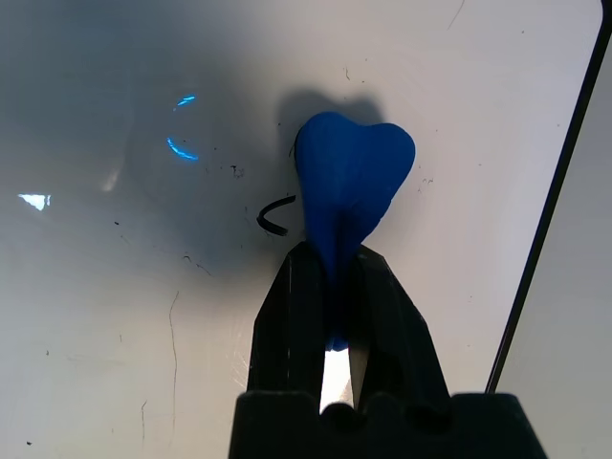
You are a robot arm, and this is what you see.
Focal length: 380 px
**Quick one: depth of the surface at x=296, y=135?**
112 mm

**Quick one: depth of the eraser at x=353, y=183?**
107 mm

**Quick one: depth of the surface at x=186, y=154?**
104 mm

**Quick one: depth of the surface at x=295, y=380?**
70 mm

**Quick one: depth of the surface at x=397, y=264?**
136 mm

